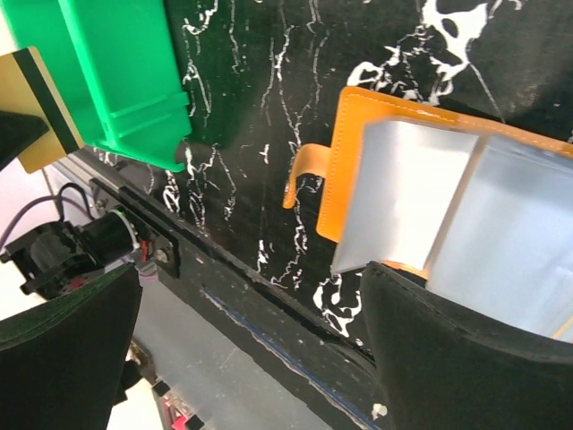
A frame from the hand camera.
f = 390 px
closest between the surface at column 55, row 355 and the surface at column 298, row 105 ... The surface at column 55, row 355
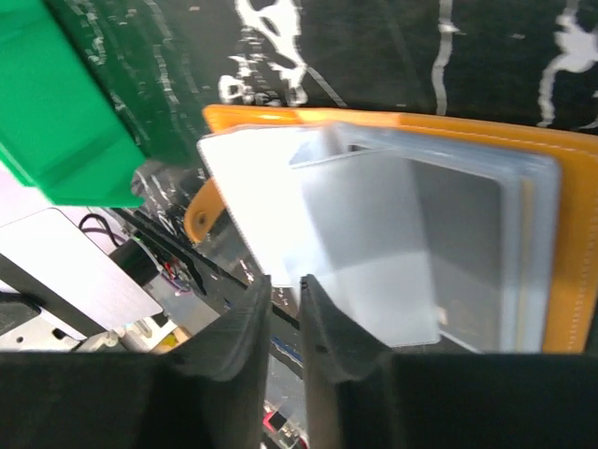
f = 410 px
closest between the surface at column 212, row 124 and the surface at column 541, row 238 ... The surface at column 541, row 238
